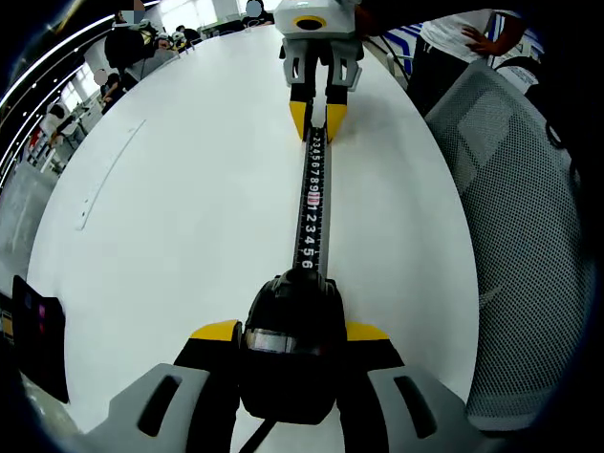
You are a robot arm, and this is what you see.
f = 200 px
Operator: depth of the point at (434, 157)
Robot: Somewhere near 213 mm.
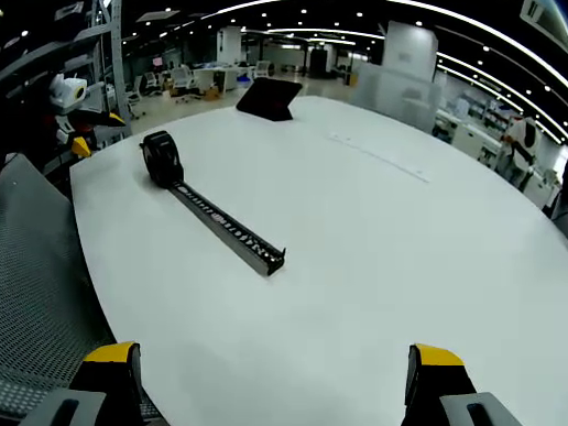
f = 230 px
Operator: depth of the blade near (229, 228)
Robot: Somewhere near 268 mm.
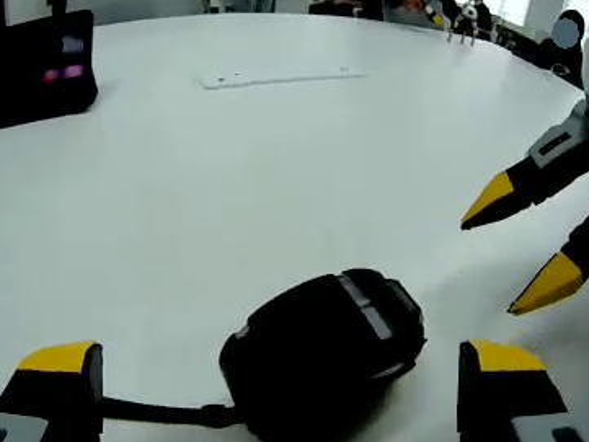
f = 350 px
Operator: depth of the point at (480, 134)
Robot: Somewhere near 461 mm.
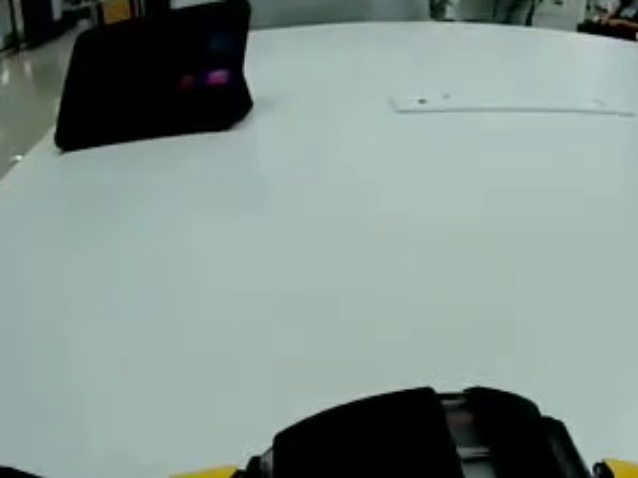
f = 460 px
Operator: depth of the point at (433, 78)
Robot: Somewhere near 554 mm.
